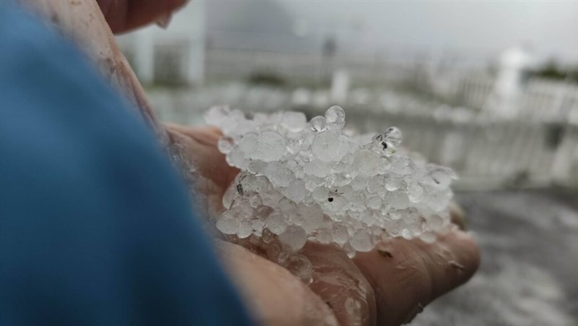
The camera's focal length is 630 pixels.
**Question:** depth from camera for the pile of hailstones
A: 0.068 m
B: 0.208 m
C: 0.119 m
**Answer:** B

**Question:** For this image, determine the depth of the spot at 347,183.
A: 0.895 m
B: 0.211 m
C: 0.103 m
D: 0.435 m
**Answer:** B

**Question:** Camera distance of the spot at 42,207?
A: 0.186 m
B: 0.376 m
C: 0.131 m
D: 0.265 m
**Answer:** C

